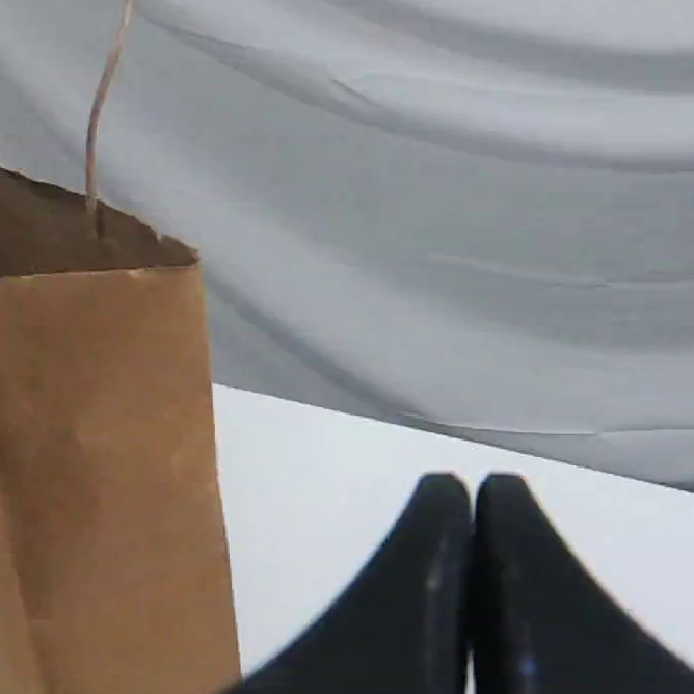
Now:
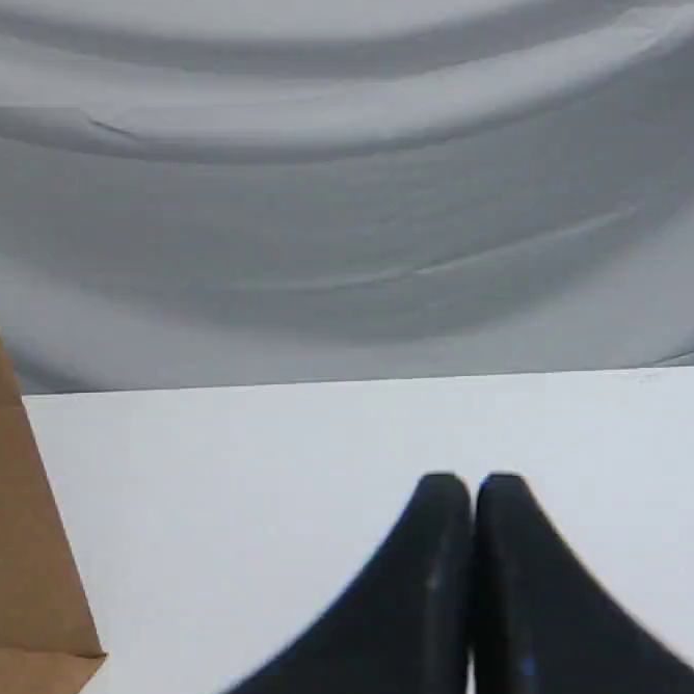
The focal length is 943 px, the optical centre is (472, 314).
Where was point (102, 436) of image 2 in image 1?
[282, 461]
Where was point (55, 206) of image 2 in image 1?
[278, 149]
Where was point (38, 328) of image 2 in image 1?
[238, 256]
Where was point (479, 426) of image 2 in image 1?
[655, 562]
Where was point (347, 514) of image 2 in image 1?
hidden
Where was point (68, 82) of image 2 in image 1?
[316, 35]
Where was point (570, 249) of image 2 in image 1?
out of view
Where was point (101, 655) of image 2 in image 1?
out of view
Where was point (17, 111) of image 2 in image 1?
[262, 53]
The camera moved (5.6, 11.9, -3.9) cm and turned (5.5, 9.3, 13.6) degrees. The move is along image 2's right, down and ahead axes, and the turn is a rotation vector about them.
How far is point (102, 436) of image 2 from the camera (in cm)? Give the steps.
Same point in image 1: (282, 461)
Lens distortion: small
With the camera's turn undone = (282, 461) rotated by (-5.5, -9.3, -13.6) degrees = (166, 626)
Shift in y = 626 − 436 = 190 px
Pixels from centre = 626 − 314 = 312 px
Depth = (focal length × move down − pixels from centre × move ahead) ÷ shift = (943 × 11.9 − 312 × (-3.9)) ÷ 190 = (11221.7 − (-1216.8)) ÷ 190 = 12438.5 ÷ 190 = 65.5 cm
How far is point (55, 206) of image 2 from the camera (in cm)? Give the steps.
Same point in image 1: (278, 149)
Lens distortion: small
With the camera's turn undone = (278, 149) rotated by (-5.5, -9.3, -13.6) degrees = (91, 305)
Shift in y = 305 − 206 = 99 px
Pixels from centre = 305 − 314 = -9 px
Depth = (focal length × move down − pixels from centre × move ahead) ÷ shift = (943 × 11.9 − (-9) × (-3.9)) ÷ 99 = (11221.7 − 35.1) ÷ 99 = 11186.6 ÷ 99 = 113.0 cm
